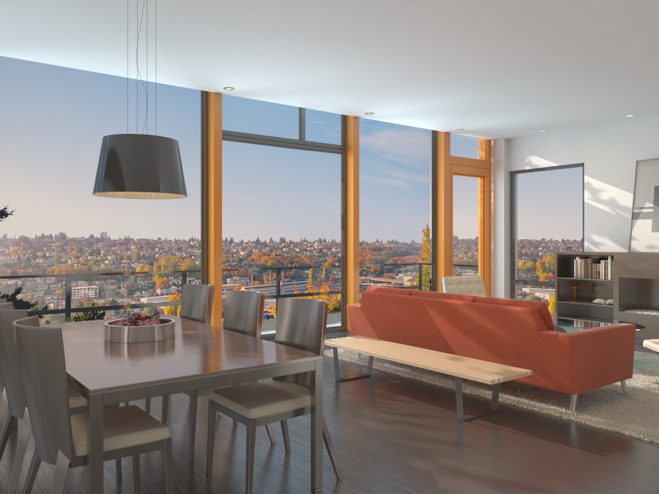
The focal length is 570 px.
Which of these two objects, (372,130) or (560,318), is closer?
(560,318)

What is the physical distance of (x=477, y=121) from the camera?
8713 mm

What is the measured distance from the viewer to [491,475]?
126 inches

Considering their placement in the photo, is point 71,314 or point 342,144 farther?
point 342,144

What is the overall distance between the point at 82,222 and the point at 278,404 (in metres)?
4.25

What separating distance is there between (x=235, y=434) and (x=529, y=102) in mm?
5810

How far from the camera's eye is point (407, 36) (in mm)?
5092

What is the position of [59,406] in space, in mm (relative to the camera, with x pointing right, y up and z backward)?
(-1097, -667, -2318)

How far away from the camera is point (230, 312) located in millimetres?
4038

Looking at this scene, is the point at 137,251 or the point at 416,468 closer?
the point at 416,468

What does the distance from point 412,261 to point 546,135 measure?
3130 mm

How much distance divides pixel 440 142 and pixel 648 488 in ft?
23.6

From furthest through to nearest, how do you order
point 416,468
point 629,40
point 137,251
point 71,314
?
point 137,251 > point 71,314 > point 629,40 > point 416,468

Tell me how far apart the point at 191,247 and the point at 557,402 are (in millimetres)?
4474

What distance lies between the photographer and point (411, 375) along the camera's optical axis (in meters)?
5.50

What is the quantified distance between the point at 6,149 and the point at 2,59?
913mm

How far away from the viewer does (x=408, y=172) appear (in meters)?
9.28

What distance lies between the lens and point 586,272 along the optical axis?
332 inches

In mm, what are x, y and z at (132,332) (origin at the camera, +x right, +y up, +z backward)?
(-1172, -536, -3392)

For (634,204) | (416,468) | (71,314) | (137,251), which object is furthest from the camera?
(634,204)

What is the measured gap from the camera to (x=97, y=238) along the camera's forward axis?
6.36 m

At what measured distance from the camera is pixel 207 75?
6.29m

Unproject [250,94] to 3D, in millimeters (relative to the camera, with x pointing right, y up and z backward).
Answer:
(-991, 1835, -7115)
